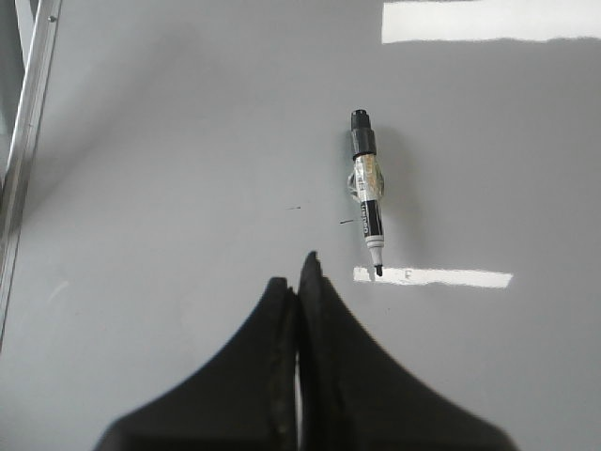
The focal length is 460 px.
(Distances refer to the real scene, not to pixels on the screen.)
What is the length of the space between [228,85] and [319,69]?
83 millimetres

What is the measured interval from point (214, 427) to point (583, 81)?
0.46 m

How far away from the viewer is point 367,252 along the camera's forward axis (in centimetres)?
38.0

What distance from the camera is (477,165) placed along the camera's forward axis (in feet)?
1.29

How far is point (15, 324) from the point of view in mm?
370

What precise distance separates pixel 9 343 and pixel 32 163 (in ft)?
0.48

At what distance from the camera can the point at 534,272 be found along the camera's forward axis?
37.3 cm

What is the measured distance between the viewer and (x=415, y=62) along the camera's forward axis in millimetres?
416

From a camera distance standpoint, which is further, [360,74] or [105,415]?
[360,74]

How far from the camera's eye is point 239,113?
40.8cm

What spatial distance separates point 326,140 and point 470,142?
4.83 inches

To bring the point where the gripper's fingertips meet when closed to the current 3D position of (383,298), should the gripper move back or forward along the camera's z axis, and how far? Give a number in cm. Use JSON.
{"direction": "forward", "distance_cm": 25.6}

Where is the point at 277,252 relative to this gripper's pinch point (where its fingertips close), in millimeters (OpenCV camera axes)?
(-19, 5, 265)

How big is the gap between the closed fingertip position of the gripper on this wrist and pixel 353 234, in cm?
27.1

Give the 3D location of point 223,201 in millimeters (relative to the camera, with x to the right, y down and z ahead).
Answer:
(-66, -4, 391)

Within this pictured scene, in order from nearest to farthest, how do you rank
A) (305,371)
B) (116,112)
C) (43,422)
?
(305,371), (43,422), (116,112)

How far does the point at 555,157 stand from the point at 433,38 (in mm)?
148

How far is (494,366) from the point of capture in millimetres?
359

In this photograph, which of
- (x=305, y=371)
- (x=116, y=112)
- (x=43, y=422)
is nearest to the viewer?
(x=305, y=371)

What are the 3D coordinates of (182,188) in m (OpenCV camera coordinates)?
(-0.101, -0.015, 0.394)

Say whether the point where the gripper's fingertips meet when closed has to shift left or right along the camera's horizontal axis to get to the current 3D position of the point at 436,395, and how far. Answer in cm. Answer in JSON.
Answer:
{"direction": "right", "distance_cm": 1.9}

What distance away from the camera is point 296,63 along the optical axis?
0.42m

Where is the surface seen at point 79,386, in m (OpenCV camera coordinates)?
(-0.171, 0.139, 0.360)

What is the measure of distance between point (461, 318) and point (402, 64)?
22.4 centimetres

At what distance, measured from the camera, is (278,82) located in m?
0.41

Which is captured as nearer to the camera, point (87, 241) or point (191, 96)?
point (87, 241)

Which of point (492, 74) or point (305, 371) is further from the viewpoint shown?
point (492, 74)
